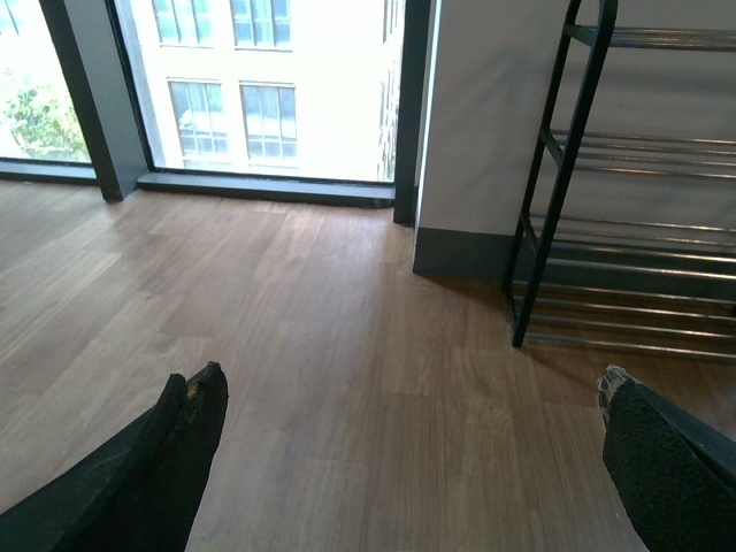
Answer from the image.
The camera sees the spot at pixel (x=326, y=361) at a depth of 825 millimeters.
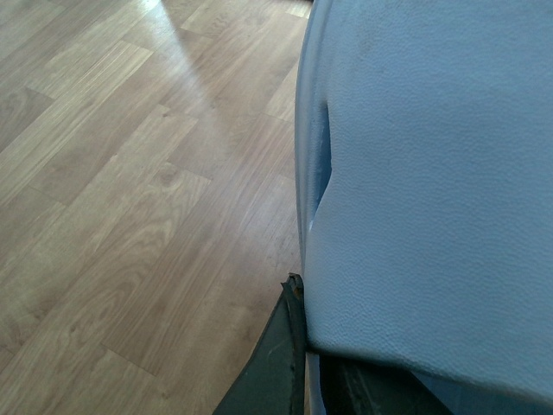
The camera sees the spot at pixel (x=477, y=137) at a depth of 62 millimeters.
